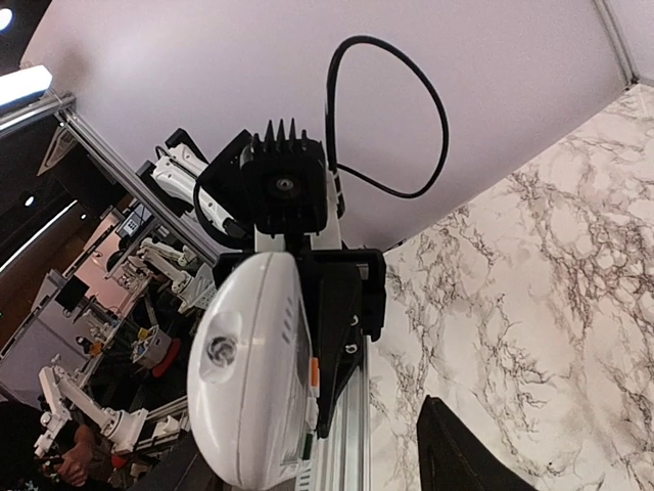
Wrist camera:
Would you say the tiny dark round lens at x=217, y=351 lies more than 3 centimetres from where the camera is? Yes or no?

Yes.

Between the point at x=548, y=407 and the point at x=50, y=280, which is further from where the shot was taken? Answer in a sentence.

Out of the point at x=50, y=280 and the point at x=548, y=407, the one further from the camera is the point at x=50, y=280.

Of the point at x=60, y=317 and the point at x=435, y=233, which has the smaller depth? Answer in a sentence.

In the depth comparison of the point at x=60, y=317 and the point at x=435, y=233, the closer one is the point at x=435, y=233.

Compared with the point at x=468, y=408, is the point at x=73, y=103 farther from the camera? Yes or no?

Yes.

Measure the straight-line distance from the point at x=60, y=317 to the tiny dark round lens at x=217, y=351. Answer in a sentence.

Measured point to point, the point at x=60, y=317 and the tiny dark round lens at x=217, y=351 are 374.0 centimetres apart.

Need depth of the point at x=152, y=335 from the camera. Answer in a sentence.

Measured from the camera, the point at x=152, y=335 is 221.5 centimetres away.

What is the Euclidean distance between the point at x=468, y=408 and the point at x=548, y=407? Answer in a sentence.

As the crow flies, the point at x=468, y=408 to the point at x=548, y=407 is 9.5 centimetres.

